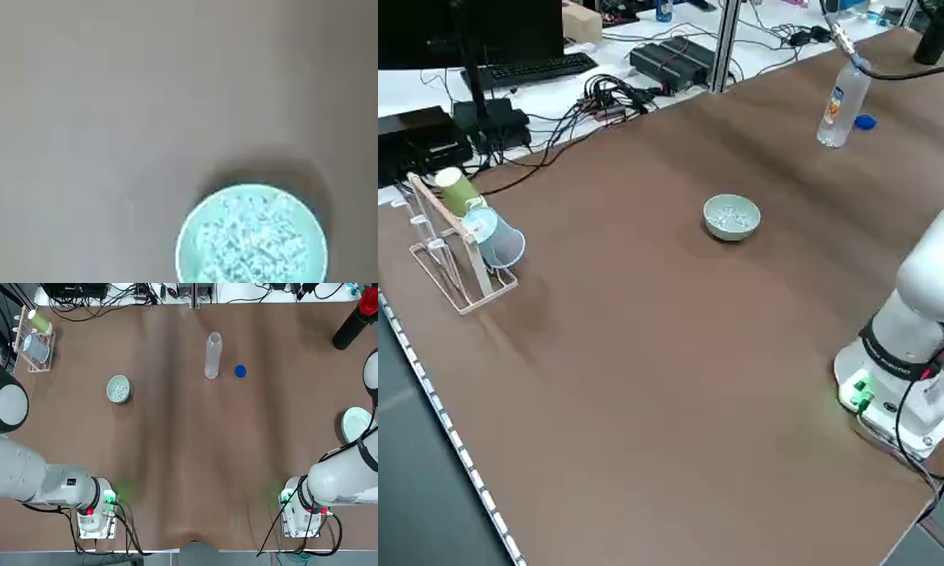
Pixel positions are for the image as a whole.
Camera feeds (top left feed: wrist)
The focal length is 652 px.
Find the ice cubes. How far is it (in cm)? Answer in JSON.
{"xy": [251, 250], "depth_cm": 61.1}
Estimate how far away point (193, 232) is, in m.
0.595
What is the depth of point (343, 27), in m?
0.615
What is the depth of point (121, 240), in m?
0.634
